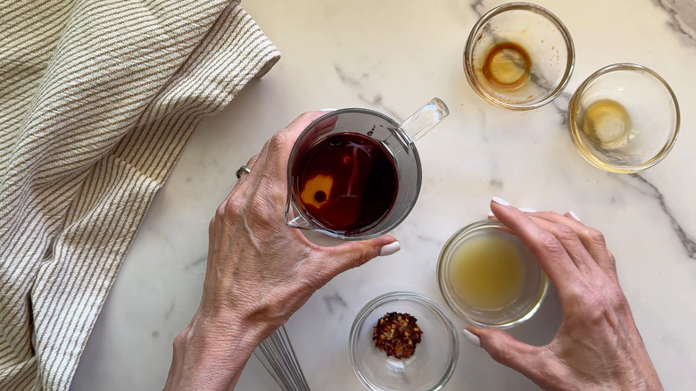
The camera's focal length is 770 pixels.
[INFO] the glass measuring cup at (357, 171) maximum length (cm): 12.3
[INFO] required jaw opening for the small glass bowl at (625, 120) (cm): 7.6
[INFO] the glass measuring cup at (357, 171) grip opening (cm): 8.1
